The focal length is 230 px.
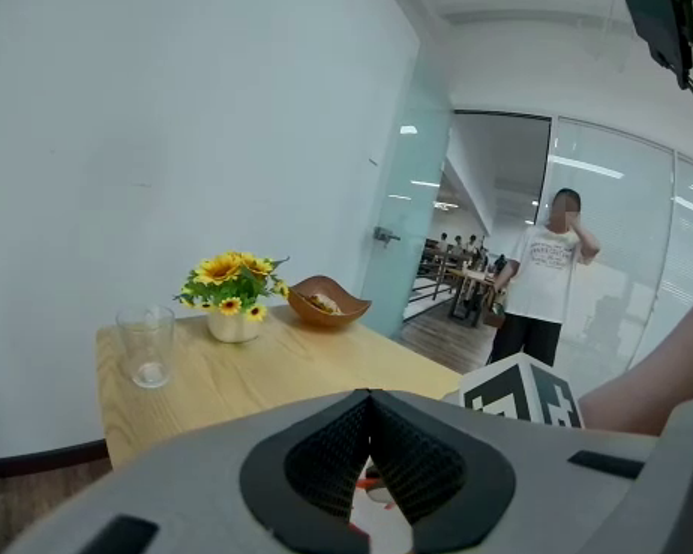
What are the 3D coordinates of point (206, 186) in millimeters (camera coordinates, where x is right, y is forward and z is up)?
(-461, 659, 292)

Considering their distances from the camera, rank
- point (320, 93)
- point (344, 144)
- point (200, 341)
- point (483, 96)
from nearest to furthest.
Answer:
1. point (200, 341)
2. point (320, 93)
3. point (344, 144)
4. point (483, 96)

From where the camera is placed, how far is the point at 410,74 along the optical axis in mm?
1174

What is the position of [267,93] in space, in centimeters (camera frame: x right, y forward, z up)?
(-29.8, 67.8, 66.1)

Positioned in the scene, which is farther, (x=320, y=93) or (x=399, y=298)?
(x=399, y=298)

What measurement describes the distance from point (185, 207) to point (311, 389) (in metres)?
0.667

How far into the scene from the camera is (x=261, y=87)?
65.4 centimetres

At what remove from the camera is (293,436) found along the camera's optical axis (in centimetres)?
6.7

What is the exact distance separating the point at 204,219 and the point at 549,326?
1.805 metres

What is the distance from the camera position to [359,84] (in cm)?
94.6

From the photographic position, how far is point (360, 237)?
4.280 feet

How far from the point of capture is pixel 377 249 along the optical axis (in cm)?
139.9

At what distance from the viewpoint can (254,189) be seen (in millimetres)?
785

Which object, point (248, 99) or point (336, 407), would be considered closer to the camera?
point (336, 407)

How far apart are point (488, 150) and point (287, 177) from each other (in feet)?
7.827

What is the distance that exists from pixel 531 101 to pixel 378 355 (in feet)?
7.765

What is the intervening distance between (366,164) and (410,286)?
1.170m

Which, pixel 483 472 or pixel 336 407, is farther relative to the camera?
pixel 336 407

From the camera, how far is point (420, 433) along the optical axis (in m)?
0.068

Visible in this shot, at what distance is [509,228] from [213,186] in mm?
3538

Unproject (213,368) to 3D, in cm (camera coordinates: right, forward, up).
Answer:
(-22.6, 34.3, -15.3)

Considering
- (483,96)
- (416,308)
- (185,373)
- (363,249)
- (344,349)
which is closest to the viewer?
(185,373)

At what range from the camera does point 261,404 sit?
0.299 meters
